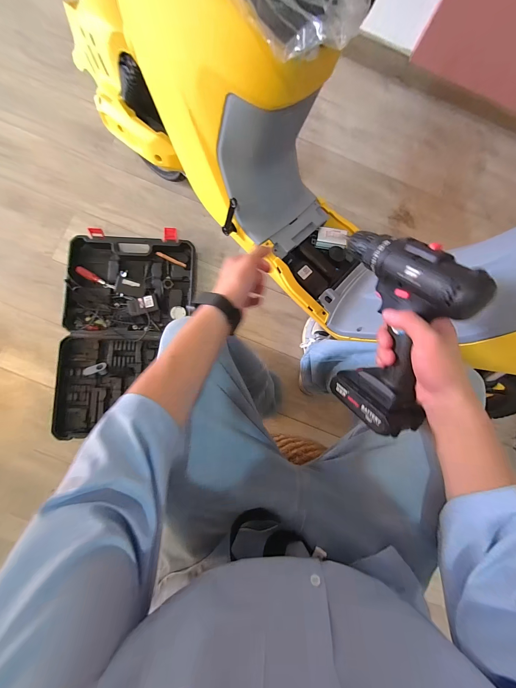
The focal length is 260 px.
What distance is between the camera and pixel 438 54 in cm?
111.0

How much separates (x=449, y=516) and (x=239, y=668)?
27.5cm

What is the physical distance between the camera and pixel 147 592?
0.256m

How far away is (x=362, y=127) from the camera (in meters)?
1.039

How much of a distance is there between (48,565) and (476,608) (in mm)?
402

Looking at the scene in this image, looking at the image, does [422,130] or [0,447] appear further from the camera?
[422,130]

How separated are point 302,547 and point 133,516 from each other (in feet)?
0.842

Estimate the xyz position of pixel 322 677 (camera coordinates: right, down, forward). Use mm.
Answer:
(58, 300, 233)

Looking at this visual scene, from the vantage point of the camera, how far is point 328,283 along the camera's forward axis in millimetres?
674

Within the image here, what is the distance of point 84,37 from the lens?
630 mm

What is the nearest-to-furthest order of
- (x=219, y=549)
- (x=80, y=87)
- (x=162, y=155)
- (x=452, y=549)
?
(x=452, y=549)
(x=219, y=549)
(x=162, y=155)
(x=80, y=87)

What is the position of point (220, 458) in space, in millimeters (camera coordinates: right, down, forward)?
(-55, 164, 372)

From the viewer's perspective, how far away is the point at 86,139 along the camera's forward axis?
918 mm

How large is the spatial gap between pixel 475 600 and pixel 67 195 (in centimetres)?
135.3

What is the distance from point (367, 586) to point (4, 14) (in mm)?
1960

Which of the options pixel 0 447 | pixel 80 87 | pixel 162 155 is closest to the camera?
pixel 162 155

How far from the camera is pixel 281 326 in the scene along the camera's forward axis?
92.8cm

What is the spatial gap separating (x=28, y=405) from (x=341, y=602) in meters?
1.035

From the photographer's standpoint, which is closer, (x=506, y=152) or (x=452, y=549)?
(x=452, y=549)

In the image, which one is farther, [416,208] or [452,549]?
[416,208]

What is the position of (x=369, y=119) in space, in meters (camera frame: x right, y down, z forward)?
(0.443, -0.894, 1.031)

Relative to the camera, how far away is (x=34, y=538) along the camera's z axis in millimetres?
203

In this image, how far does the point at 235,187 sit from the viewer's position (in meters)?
0.581
